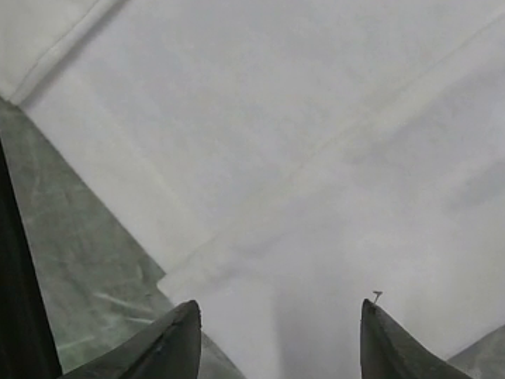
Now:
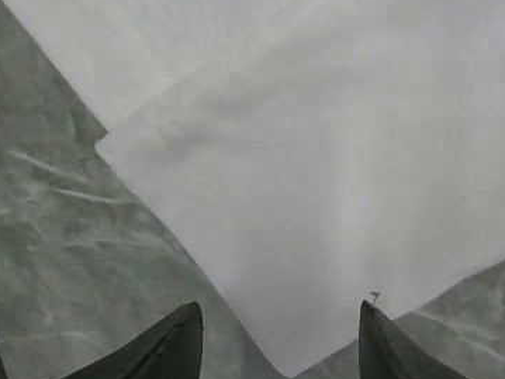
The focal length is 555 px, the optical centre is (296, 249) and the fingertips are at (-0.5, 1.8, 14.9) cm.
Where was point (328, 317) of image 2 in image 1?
out of view
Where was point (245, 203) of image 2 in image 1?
[268, 317]
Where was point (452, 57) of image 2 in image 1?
[405, 203]
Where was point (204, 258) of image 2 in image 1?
[240, 360]
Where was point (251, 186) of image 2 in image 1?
[272, 304]
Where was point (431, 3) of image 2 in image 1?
[384, 170]
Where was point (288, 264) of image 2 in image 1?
[305, 359]
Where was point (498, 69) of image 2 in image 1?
[441, 208]
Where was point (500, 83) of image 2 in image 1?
[443, 218]
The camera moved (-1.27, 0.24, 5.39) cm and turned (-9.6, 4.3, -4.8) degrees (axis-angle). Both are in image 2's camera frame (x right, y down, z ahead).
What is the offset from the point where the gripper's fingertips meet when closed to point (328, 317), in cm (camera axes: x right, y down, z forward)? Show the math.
Match in image 1: out of view, so can't triangulate
Depth by eye ≈ 18.5 cm
Right of the camera = (x - centre x) * depth / focal length = (328 - 296) * 18.5 / 555 = 1.1 cm
Down from the camera = (y - centre y) * depth / focal length = (317 - 249) * 18.5 / 555 = 2.3 cm
Offset = (right, down, depth) - fingertips = (1.1, 2.3, 18.5) - (-0.5, 1.8, 14.9) = (1.6, 0.5, 3.6) cm
Would closing now pinch that exact spot? no
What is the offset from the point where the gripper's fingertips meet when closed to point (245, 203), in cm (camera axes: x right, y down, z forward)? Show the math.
Match in image 1: (268, 317)
Lens distortion: small
Corrected for the turn = (268, 317) rotated by (9.6, -4.3, 4.8) degrees = (225, 220)
Disparity in x = 225 - 245 = -20 px
Pixels from centre = 225 - 296 = -71 px
Depth = (focal length * move right - pixels from centre * move ahead) / disparity = (555 * (-1.27) - (-71) * 5.39) / (-20) = (-704.85 - (-382.69)) / (-20) = -322.16 / (-20) = 16.1 cm
Right of the camera = (x - centre x) * depth / focal length = (245 - 296) * 16.1 / 555 = -1.5 cm
Down from the camera = (y - centre y) * depth / focal length = (203 - 249) * 16.1 / 555 = -1.3 cm
Offset = (right, down, depth) - fingertips = (-1.5, -1.3, 16.1) - (-0.5, 1.8, 14.9) = (-1.0, -3.1, 1.2) cm
Would closing now pinch that exact spot? no
